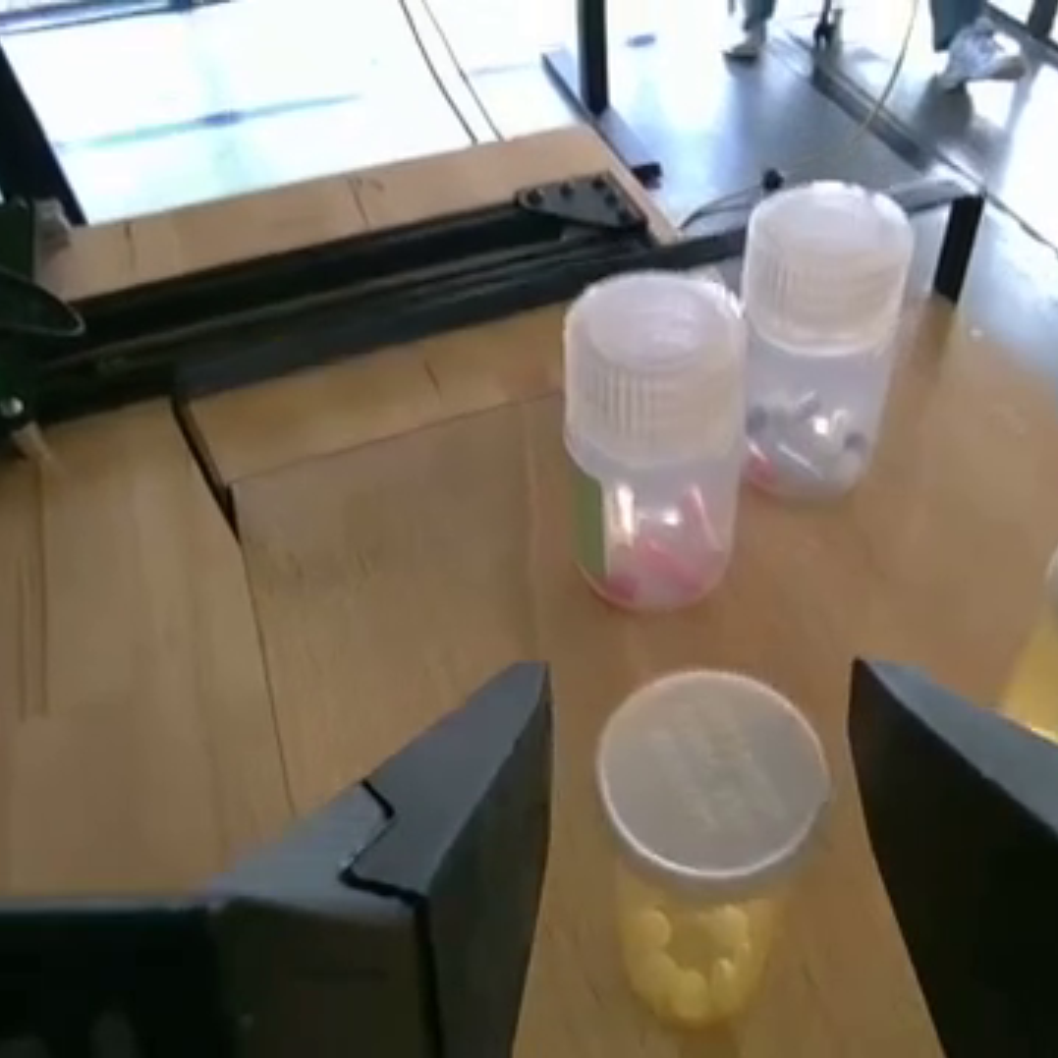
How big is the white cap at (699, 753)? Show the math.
True size ≈ 2.7 cm
Edges: (662, 678), (766, 886)
Size in pixels = √((766 - 662)² + (886 - 678)²) = 233 px
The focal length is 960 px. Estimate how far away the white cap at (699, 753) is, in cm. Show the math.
Distance from the camera = focal length × true size / size in pixels = 960 × 2.7 / 233 = 11.1 cm
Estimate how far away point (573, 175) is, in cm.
59.5
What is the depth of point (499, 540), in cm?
21.3
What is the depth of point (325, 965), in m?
0.043
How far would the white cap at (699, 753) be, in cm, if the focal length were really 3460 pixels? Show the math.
Distance from the camera = focal length × true size / size in pixels = 3460 × 2.7 / 233 = 40.1 cm
